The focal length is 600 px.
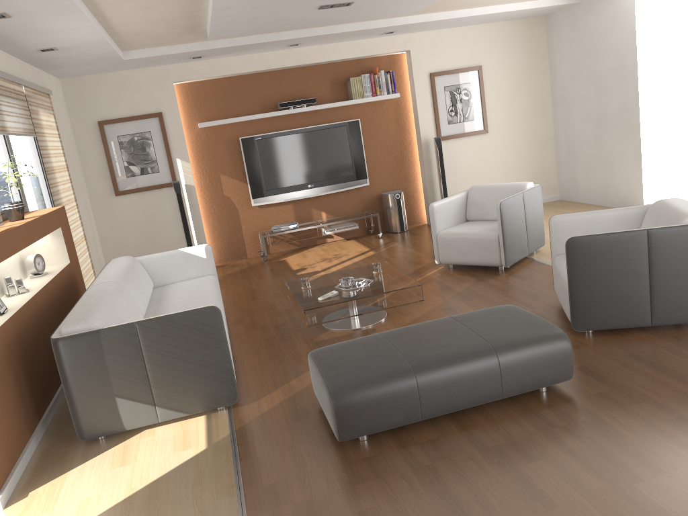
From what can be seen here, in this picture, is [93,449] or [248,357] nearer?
[93,449]

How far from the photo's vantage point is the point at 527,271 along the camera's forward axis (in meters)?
5.33

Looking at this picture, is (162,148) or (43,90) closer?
(43,90)

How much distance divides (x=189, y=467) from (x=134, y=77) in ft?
17.6

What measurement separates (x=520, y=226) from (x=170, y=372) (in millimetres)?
3511

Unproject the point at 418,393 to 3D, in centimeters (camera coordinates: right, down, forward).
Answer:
(36, 65, 287)

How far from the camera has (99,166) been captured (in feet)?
23.1

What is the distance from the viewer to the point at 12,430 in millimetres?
3195

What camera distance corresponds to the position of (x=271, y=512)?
98.6 inches

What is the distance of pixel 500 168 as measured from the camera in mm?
8263

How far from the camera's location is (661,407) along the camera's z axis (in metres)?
2.83

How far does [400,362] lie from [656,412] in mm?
1214

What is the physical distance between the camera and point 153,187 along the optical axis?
23.6 feet

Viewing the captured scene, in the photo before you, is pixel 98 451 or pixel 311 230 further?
pixel 311 230

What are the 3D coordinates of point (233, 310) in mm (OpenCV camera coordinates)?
(-1032, 492, 5564)

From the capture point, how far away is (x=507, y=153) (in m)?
8.25

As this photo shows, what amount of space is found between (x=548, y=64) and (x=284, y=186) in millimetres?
3984

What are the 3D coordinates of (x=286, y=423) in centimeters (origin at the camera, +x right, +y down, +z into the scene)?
(-31, 90, 325)

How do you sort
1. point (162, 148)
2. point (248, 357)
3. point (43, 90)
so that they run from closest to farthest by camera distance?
point (248, 357) < point (43, 90) < point (162, 148)

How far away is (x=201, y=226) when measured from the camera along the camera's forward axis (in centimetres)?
744

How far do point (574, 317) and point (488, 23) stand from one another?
5415 mm

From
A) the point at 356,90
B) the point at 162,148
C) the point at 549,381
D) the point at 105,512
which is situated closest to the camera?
the point at 105,512

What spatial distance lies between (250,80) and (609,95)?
172 inches
